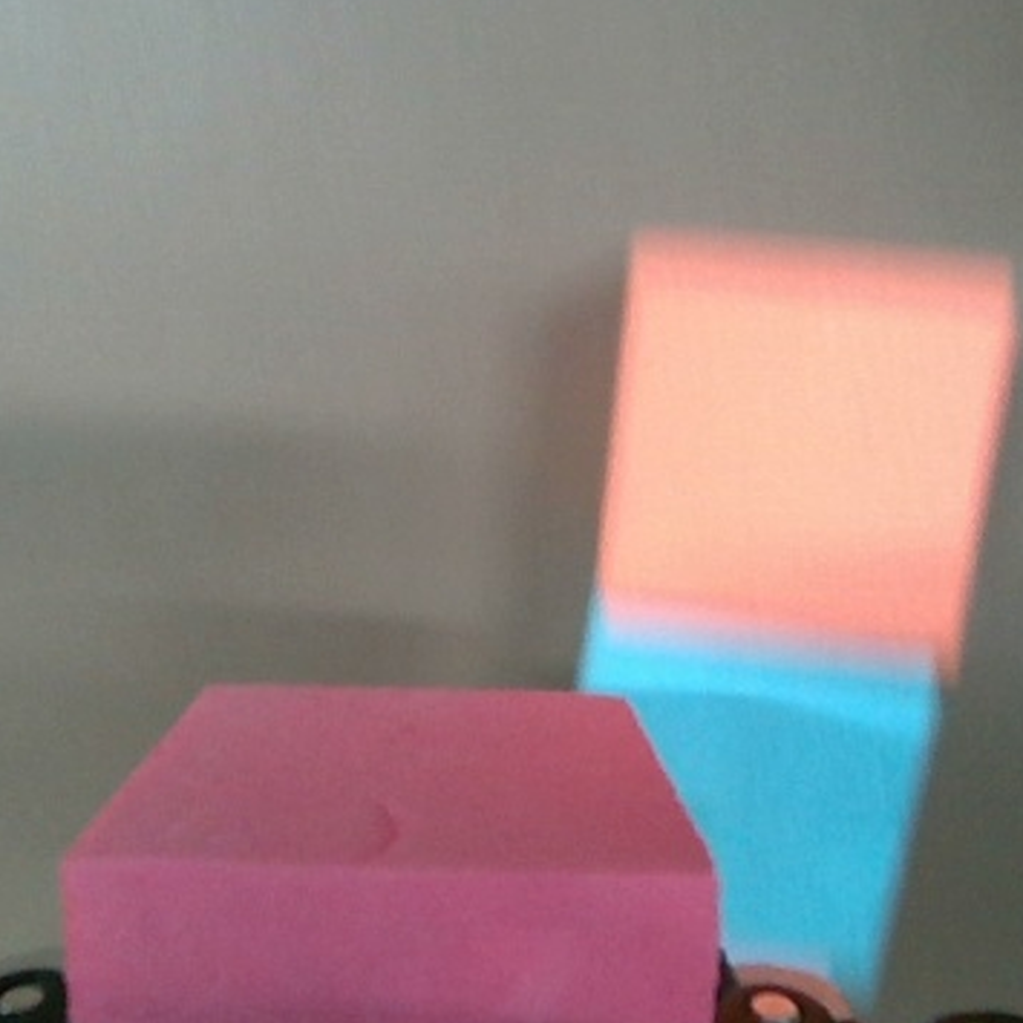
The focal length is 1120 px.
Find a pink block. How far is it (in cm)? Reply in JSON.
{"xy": [396, 929], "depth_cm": 9.8}
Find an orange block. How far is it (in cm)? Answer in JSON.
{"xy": [811, 387], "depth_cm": 17.6}
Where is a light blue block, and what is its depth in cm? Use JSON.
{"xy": [791, 753], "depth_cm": 18.6}
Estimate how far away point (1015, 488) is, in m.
0.233
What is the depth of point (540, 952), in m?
0.099
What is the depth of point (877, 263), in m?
0.226
